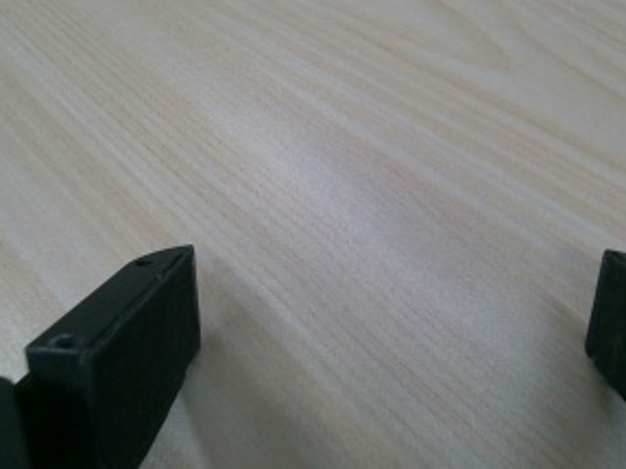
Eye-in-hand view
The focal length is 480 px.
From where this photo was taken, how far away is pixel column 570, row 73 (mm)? about 136 millimeters
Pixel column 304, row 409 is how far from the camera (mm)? about 96 millimeters
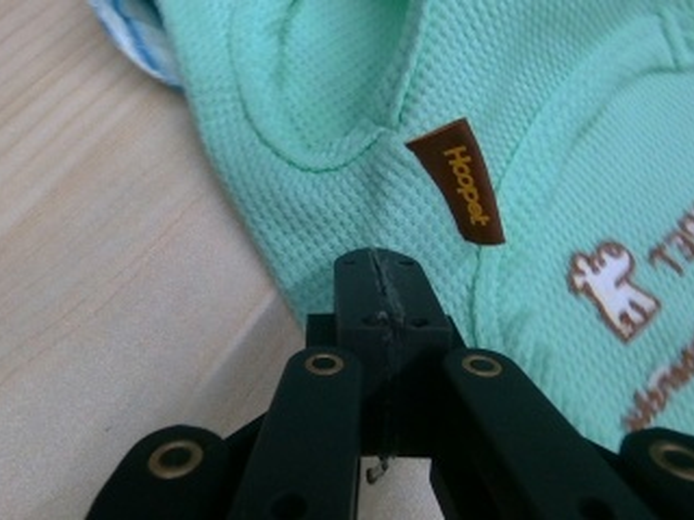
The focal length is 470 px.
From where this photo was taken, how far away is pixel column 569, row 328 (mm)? about 100 millimeters
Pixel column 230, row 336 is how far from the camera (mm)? about 110 millimeters
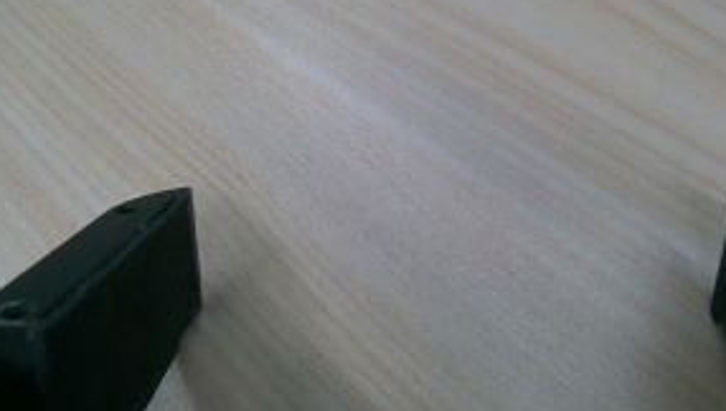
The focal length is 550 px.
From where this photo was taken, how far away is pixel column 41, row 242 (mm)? about 109 millimeters
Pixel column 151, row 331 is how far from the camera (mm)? about 73 millimeters
